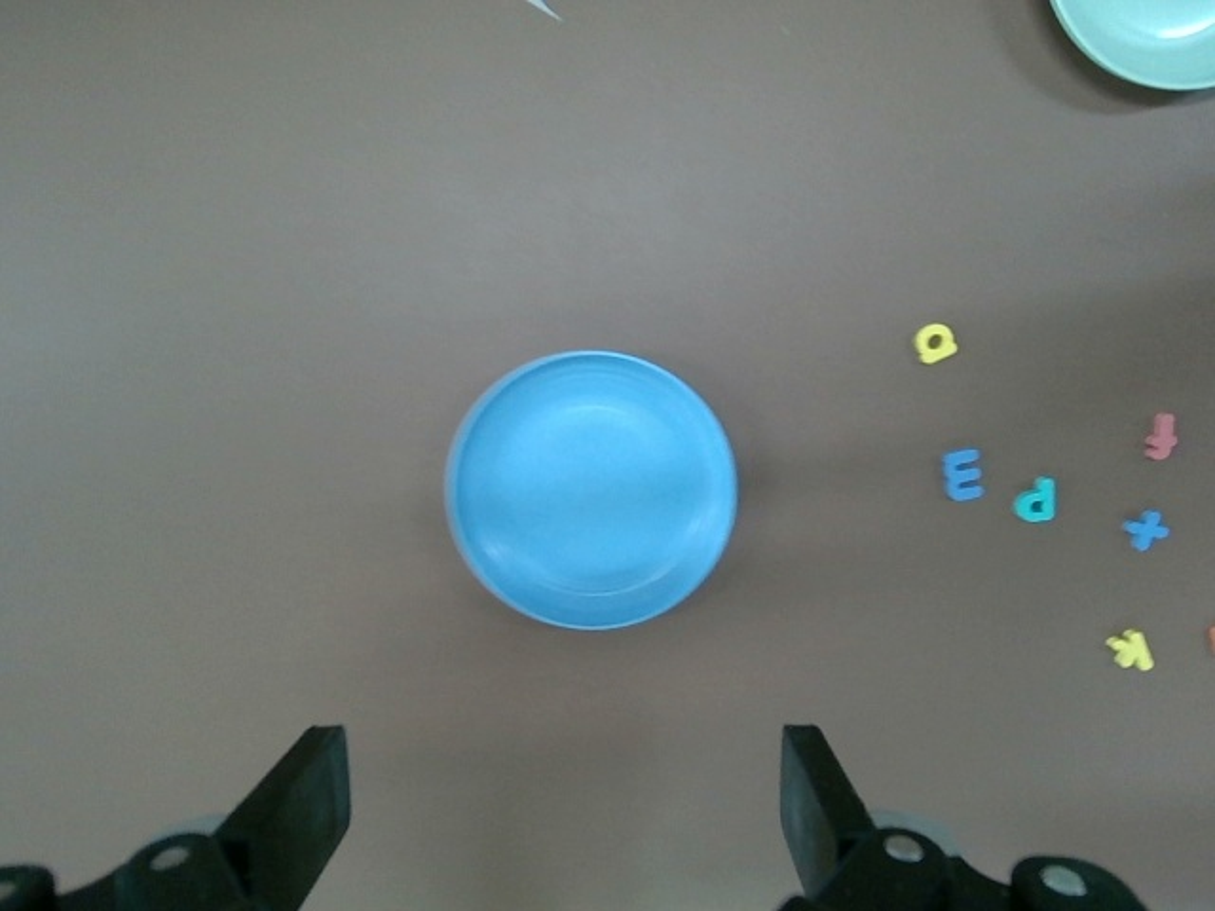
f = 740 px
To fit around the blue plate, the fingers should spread 20 centimetres.
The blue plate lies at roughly 52 centimetres from the camera.
